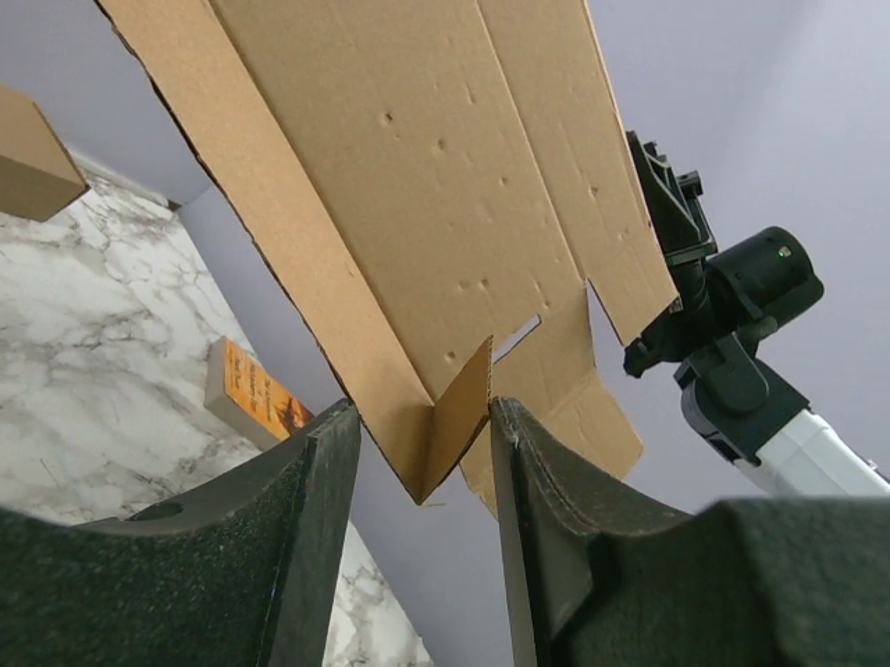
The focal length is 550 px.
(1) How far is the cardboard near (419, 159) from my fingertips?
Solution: roughly 8.2 centimeters
